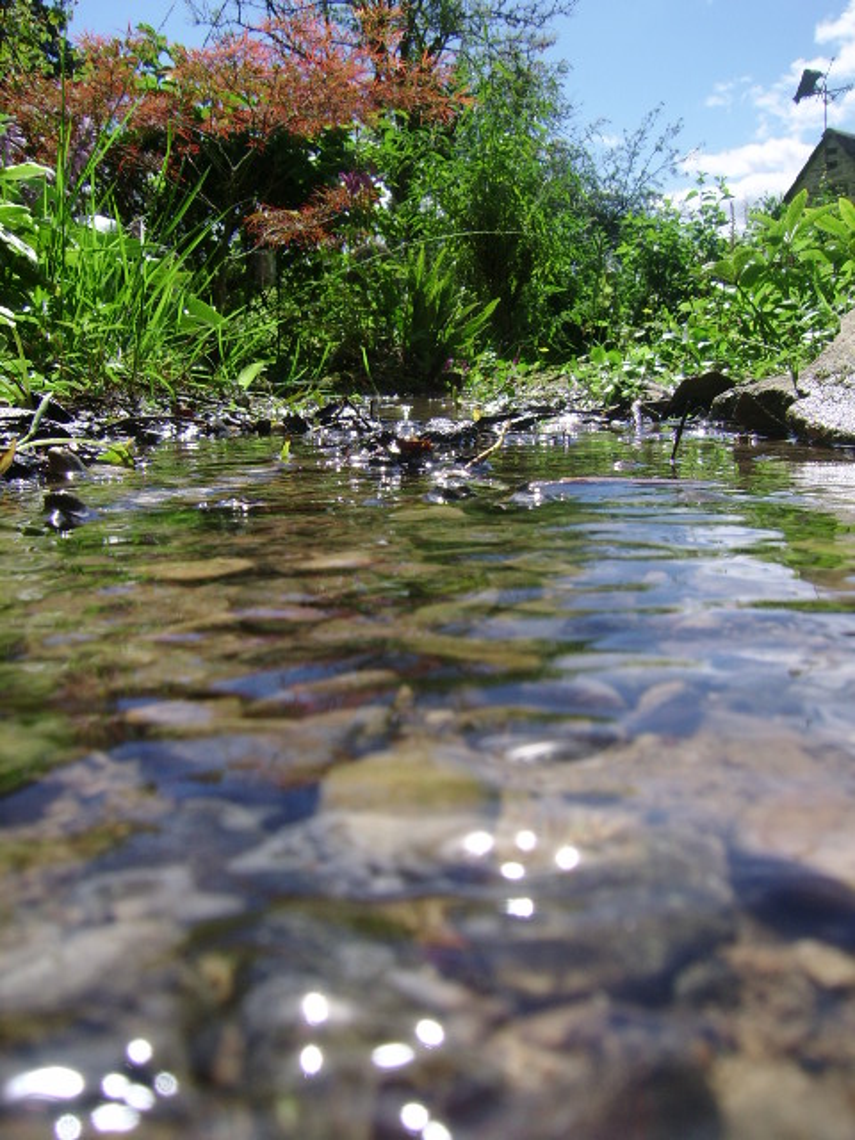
Measure longest side of the stone in shallow water at (195,569). Give it in meters. A rough figure will do.
0.1
Seen from the camera, which is farther off, the stone in shallow water at (195,569) or the green leafy plant at (437,316)?
green leafy plant
